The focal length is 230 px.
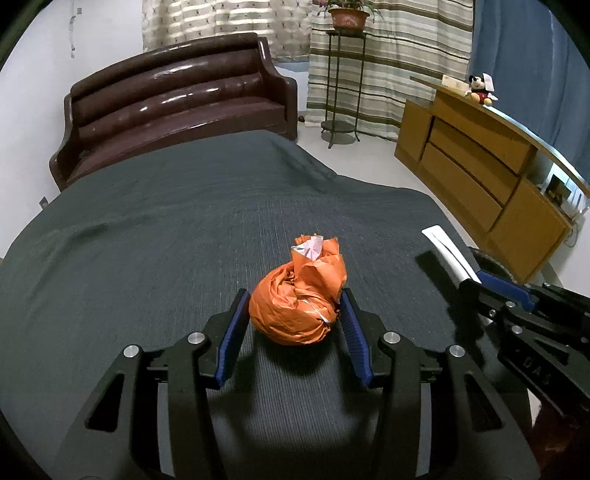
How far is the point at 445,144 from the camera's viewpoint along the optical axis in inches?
41.04

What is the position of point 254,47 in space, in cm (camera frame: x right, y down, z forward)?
(-36.1, -166.9, 144.4)

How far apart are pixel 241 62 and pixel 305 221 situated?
2006 mm

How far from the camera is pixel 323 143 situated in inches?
67.58

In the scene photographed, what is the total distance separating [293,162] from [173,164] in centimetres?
20.7

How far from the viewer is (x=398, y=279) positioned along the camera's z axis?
0.171 metres

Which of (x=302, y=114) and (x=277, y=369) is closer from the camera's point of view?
(x=277, y=369)

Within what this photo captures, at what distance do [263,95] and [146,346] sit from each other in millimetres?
1985

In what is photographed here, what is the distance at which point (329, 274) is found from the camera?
0.359ft

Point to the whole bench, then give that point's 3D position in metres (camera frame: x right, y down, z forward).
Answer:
(178, 101), at (-0.921, -1.072, 1.375)

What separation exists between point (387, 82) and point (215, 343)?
208.3 centimetres

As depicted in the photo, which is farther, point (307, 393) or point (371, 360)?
point (307, 393)

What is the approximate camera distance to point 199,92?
1.424 metres

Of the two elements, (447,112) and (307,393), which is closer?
(307,393)

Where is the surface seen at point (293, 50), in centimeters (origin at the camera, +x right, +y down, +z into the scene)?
(-2.3, -170.7, 154.0)

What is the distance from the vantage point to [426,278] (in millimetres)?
170

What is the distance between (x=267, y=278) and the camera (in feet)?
0.358

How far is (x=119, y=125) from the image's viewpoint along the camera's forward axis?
1.210 m

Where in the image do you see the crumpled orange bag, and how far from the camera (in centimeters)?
[299,303], 10.1 centimeters
